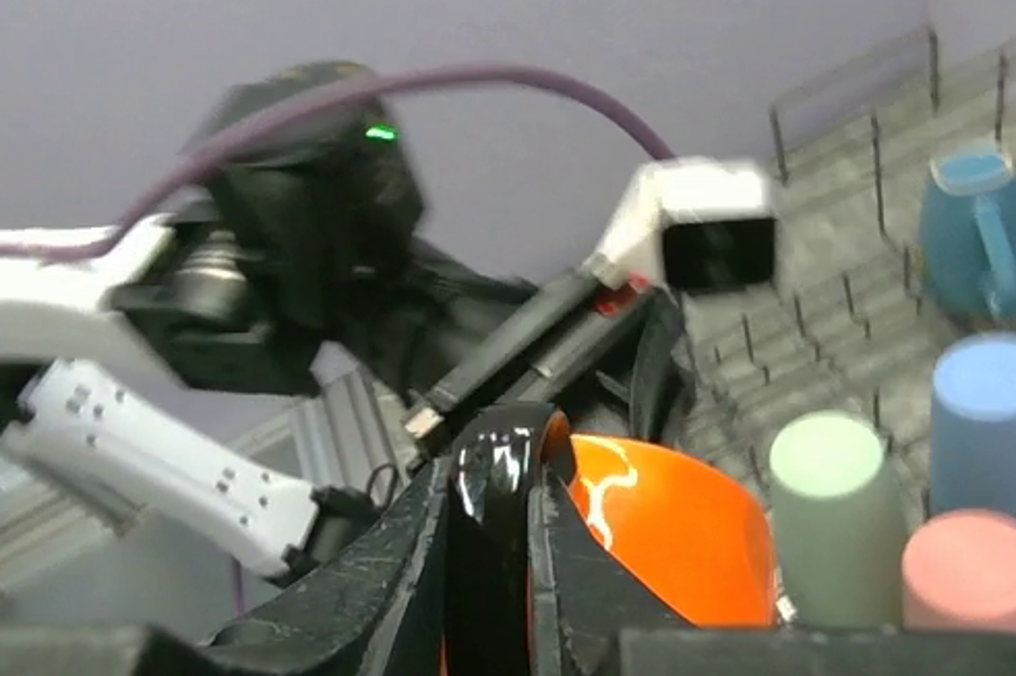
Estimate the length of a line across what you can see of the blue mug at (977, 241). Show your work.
Real span ~ 12.7 cm
Edge pixels: (977, 145), (977, 317)
Apparent span = 317 - 145 = 172 px
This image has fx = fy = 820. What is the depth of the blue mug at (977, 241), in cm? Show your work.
Distance from the camera = focal length * real span / apparent span = 820 * 12.7 / 172 = 60.5 cm
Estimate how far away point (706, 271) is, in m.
0.296
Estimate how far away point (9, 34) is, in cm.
59.0
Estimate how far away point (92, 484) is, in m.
0.799
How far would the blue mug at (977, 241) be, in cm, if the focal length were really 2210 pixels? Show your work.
Distance from the camera = focal length * real span / apparent span = 2210 * 12.7 / 172 = 163.2 cm
